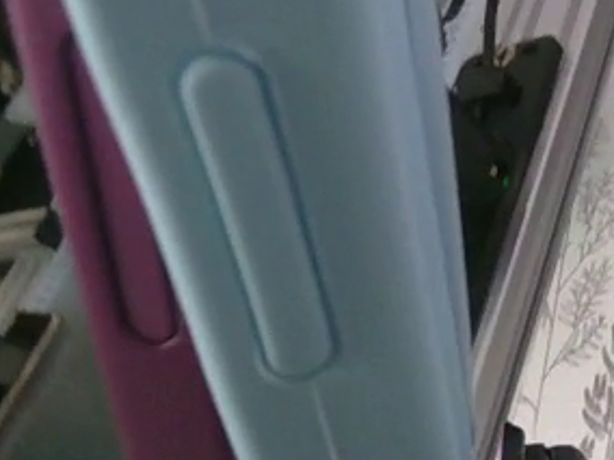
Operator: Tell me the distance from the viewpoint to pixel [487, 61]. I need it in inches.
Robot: 20.3 in.
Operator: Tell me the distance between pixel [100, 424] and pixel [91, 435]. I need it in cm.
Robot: 0.8 cm.
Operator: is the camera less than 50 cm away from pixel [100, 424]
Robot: No.
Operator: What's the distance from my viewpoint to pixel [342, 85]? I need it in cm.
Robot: 4.0 cm.
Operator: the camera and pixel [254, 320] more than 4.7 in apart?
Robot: No.
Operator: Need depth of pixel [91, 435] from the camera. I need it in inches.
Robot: 24.3 in.
